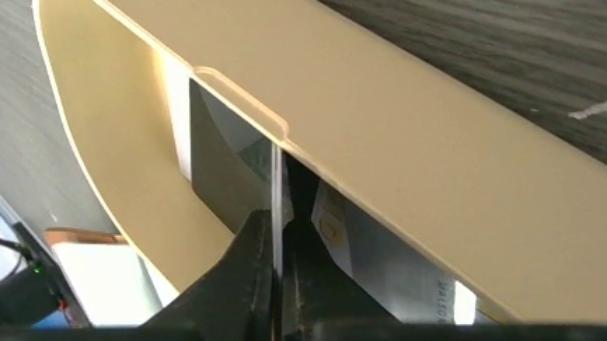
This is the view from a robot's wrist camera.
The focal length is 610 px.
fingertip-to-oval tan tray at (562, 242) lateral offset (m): right: 0.043
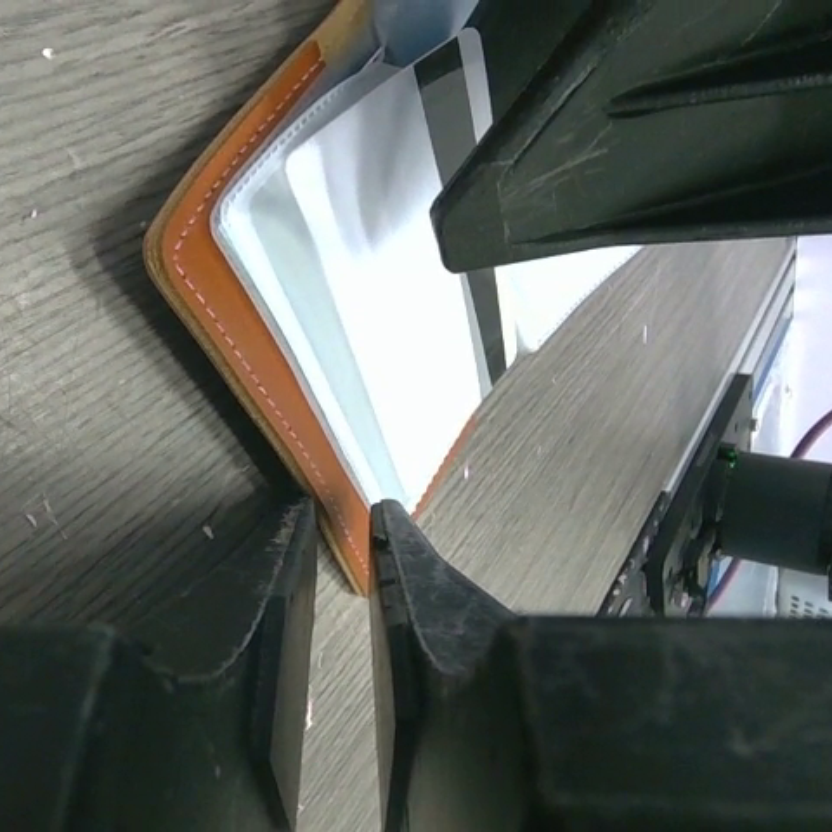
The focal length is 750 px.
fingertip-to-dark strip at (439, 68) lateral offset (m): right: 0.020
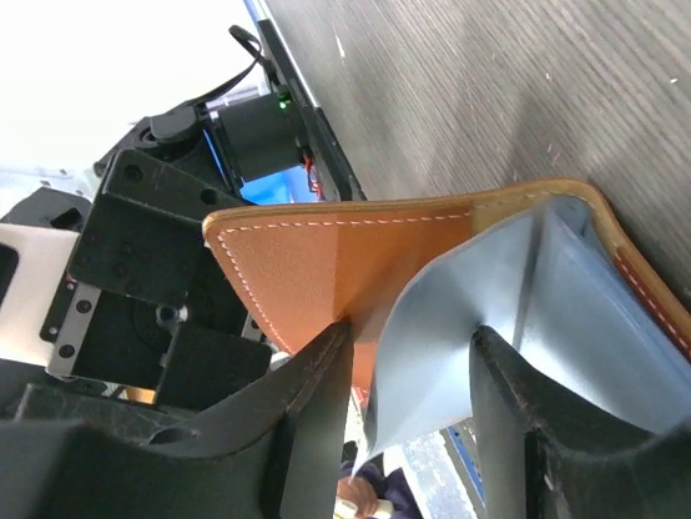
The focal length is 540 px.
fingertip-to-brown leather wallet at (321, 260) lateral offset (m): left: 0.020
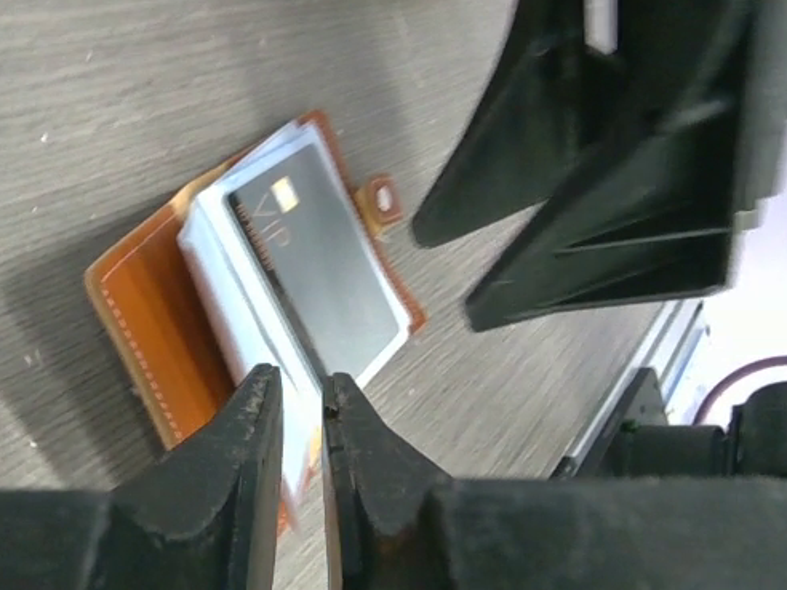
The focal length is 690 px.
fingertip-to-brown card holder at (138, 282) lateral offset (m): left: 0.040
